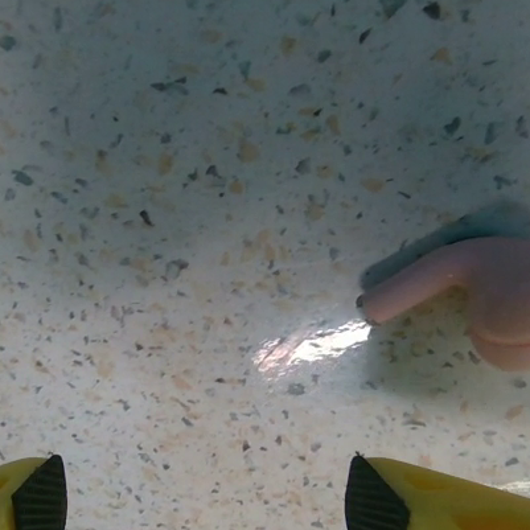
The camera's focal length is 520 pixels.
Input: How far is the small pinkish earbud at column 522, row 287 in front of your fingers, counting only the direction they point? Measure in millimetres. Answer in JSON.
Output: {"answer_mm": 6}
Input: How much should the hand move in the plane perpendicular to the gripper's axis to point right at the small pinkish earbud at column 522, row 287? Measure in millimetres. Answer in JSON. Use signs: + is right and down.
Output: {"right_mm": 50, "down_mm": -37}
